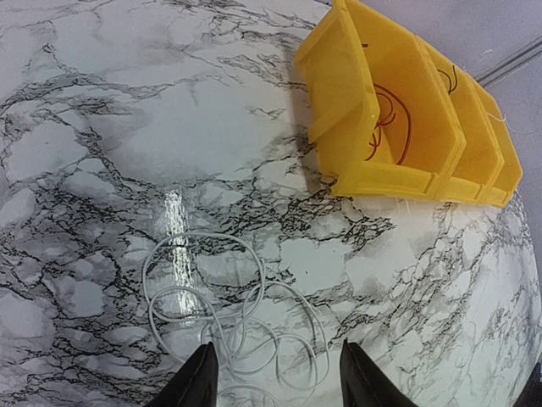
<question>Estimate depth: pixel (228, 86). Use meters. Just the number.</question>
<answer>0.216</answer>
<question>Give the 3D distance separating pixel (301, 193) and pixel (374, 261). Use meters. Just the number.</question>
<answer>0.087</answer>
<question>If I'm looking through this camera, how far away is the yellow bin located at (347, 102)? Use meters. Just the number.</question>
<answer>0.186</answer>
